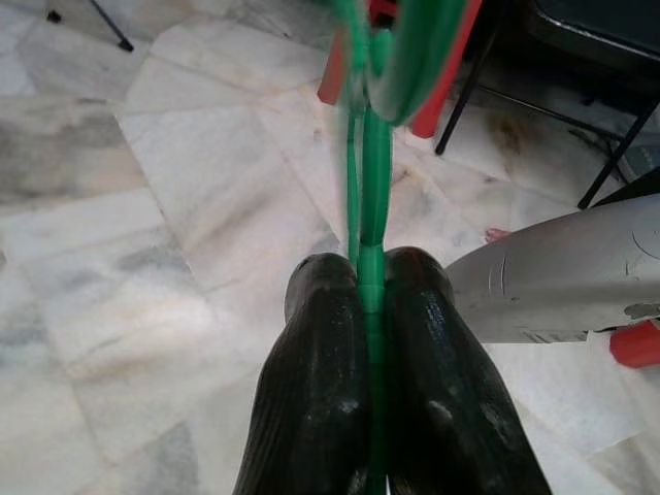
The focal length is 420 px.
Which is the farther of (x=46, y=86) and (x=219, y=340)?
(x=46, y=86)

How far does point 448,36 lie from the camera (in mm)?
63

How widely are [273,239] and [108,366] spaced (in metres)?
0.407

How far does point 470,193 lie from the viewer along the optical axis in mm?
1081

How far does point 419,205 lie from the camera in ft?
3.413

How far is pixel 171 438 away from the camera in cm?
73.9

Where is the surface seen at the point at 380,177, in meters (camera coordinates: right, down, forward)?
(0.009, -0.013, 0.079)

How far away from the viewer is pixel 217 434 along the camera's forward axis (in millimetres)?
752

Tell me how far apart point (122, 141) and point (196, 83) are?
10.33 inches

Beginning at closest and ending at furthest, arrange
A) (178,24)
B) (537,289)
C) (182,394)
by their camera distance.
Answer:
(537,289) → (182,394) → (178,24)

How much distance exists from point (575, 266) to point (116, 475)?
30.38 inches

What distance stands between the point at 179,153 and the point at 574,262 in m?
0.932

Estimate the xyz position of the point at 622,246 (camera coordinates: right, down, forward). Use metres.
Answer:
(0.183, -0.001, 0.264)

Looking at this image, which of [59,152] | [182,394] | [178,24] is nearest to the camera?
[182,394]

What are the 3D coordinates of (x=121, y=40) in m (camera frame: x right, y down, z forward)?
(-0.574, -0.559, 1.119)

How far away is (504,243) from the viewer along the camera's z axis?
1.113ft

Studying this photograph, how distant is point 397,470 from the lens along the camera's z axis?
67mm

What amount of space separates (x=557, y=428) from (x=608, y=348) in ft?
0.790

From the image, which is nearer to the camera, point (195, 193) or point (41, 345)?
point (41, 345)

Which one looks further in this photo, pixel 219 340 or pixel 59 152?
pixel 59 152

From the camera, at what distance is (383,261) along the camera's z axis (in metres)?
0.086

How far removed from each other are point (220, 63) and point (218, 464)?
1.002m

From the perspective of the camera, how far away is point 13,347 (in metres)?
0.771
